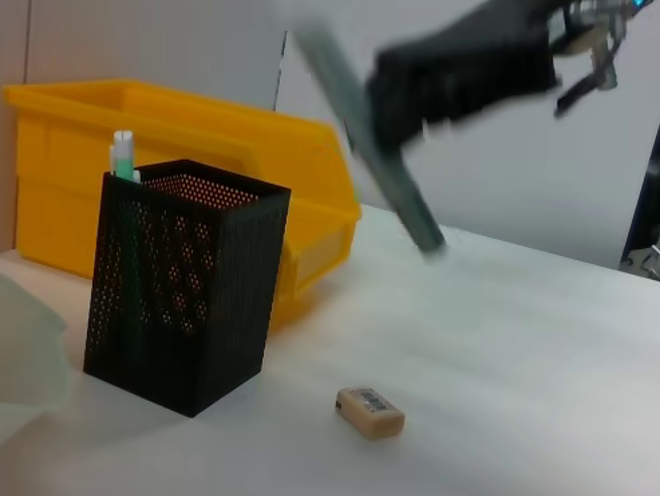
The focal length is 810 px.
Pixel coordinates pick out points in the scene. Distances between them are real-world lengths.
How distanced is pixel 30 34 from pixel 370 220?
0.399m

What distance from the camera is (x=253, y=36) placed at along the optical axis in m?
0.842

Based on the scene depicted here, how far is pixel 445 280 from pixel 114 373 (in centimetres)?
34.1

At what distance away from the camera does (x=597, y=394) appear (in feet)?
1.715

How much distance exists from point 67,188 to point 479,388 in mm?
295

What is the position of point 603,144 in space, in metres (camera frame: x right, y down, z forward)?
(0.276, -0.106, 0.839)

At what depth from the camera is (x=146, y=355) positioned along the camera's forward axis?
1.350 feet

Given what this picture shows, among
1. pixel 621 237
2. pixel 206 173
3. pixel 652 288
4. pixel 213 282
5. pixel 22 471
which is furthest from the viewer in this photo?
pixel 621 237

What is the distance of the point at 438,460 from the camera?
0.412 m

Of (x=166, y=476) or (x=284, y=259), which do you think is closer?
(x=166, y=476)

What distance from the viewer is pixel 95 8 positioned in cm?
59.9

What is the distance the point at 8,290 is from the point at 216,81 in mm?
455

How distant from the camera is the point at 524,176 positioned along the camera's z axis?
0.868m

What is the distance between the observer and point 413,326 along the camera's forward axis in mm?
577

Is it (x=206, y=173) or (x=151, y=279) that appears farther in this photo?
(x=206, y=173)

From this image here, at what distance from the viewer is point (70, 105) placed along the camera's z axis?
1.678ft

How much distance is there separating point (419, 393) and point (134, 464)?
18.2cm

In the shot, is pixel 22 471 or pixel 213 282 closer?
pixel 22 471

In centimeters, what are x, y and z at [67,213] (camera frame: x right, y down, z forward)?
(-17.6, -2.3, 54.3)

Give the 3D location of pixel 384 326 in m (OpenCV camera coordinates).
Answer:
(0.038, 0.054, 0.568)

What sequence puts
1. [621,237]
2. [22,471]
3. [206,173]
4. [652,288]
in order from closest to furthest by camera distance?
[22,471], [206,173], [652,288], [621,237]

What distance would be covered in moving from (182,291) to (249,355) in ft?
0.235

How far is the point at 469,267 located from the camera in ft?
2.413
